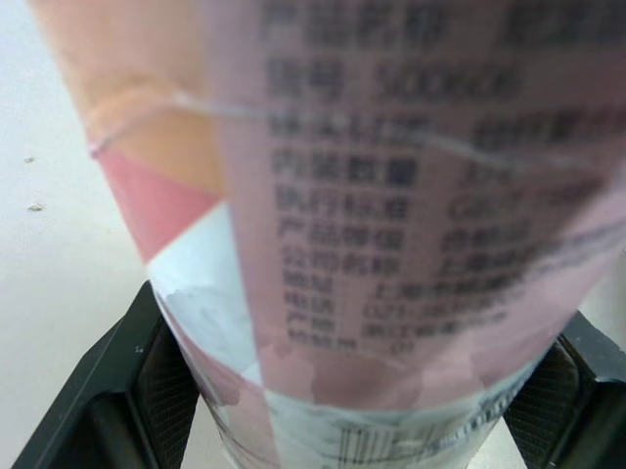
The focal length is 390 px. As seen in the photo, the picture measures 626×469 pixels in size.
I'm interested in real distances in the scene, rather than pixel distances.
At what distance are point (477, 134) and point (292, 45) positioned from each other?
22 mm

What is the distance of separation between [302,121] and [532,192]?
0.094 ft

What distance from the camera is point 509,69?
39 mm

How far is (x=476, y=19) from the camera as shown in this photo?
0.036 metres

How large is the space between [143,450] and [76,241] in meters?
0.080

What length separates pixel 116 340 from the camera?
0.064 metres

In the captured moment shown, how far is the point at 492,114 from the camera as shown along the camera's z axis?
40mm

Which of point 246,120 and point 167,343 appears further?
point 167,343

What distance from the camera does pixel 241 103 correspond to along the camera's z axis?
41mm

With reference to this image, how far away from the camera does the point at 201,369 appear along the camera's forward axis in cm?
6.1

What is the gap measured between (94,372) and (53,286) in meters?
0.072

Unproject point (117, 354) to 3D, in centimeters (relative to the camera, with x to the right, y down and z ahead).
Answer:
(-3.1, 2.1, 6.1)

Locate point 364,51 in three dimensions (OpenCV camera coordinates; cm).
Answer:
(0.5, -1.8, 3.8)

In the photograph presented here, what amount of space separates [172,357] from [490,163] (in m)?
0.060

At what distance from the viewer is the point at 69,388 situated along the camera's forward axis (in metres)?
0.058

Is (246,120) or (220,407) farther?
(220,407)

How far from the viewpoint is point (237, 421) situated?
6.2 centimetres

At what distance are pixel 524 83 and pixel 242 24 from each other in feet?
0.098

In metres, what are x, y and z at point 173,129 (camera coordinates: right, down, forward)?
(-0.016, -0.012, 0.045)

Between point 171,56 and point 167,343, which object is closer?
point 171,56

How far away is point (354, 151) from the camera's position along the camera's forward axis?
0.041 meters
